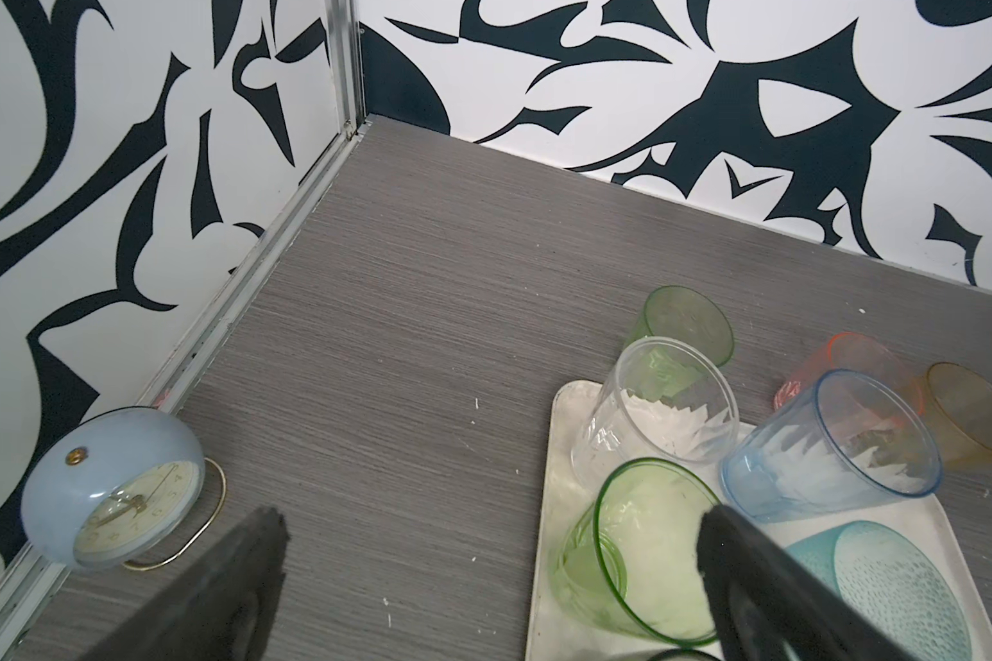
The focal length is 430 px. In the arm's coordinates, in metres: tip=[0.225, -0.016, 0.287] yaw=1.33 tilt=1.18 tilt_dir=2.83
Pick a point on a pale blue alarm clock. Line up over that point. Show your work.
Pale blue alarm clock: at (113, 491)
Where the gripper would land: (421, 631)
Gap right in the image ~ -0.187 m
Gap up in the image ~ 0.055 m
Image right, in the arm's axes = (cos(yaw), sin(yaw)) = (cos(1.33), sin(1.33)) = (0.238, 0.971)
Image up, in the arm's axes = (-sin(yaw), cos(yaw)) = (-0.971, 0.238)
Move = gap right * image right + gap up * image up = -0.187 * (0.238, 0.971) + 0.055 * (-0.971, 0.238) = (-0.098, -0.168) m
Target = tip + move = (0.225, -0.016) + (-0.098, -0.168) = (0.127, -0.184) m
Distance to move = sqrt((-0.098)**2 + (-0.168)**2) = 0.194 m
Lined up to begin with (within 0.02 m)? 0.194 >= 0.02, so no
